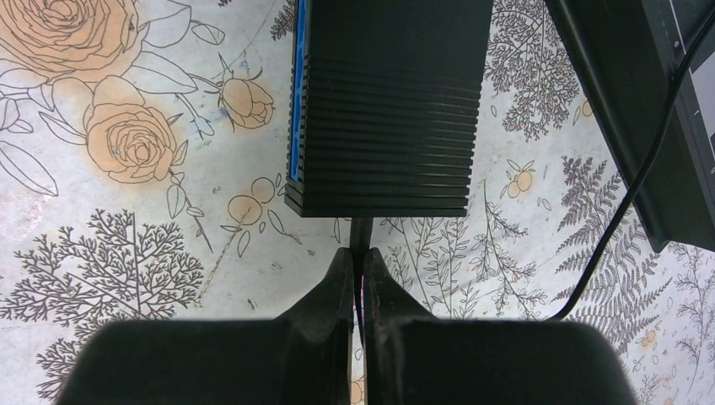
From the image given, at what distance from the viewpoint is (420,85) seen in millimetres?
125

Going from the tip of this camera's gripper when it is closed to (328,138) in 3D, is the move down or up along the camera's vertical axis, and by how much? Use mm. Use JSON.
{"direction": "up", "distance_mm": 40}

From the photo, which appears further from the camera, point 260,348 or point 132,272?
point 132,272

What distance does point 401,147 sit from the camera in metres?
0.13

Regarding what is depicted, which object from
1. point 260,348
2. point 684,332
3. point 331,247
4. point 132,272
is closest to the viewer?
point 260,348

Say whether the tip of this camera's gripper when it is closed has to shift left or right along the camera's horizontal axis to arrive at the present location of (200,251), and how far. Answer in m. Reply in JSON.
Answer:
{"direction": "left", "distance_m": 0.059}

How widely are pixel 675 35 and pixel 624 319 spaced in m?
0.18

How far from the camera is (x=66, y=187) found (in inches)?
4.57

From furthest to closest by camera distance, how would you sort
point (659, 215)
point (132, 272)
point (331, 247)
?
point (659, 215) → point (331, 247) → point (132, 272)

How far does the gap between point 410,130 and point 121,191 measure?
10.0 cm

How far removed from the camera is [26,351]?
122 mm

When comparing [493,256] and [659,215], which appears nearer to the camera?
[493,256]

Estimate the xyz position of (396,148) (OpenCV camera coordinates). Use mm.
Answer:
(12, -20, 125)

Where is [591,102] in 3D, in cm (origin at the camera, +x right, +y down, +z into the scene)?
(12.0, -5.4, 18.8)

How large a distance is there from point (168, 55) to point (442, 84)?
9.2 centimetres

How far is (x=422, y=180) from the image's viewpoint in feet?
0.42

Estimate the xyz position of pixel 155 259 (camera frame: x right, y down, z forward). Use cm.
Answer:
(-7.4, 1.9, 13.0)

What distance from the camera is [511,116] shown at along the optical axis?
173 mm

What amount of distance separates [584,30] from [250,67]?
0.495ft

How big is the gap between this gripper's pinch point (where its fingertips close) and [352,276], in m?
0.04

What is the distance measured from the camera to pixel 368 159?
123mm

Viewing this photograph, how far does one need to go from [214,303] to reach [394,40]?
0.12 meters

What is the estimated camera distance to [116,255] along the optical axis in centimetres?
12.6

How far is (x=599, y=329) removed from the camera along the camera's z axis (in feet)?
0.77

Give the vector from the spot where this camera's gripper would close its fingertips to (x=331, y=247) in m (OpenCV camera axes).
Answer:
(-0.011, -0.001, 0.005)

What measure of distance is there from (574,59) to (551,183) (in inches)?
2.43

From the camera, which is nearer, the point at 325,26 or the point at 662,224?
the point at 325,26
